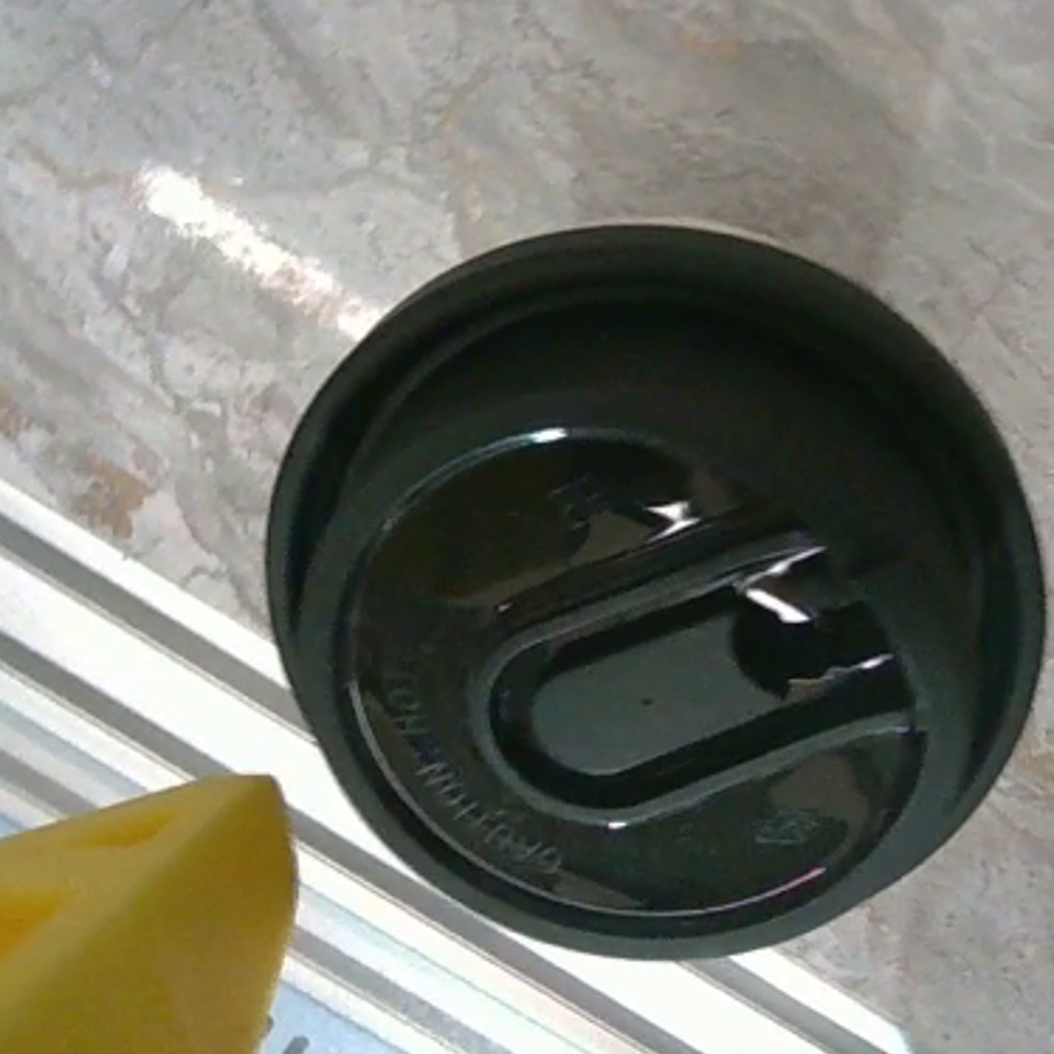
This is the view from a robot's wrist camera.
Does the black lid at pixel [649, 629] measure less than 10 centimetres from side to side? Yes.
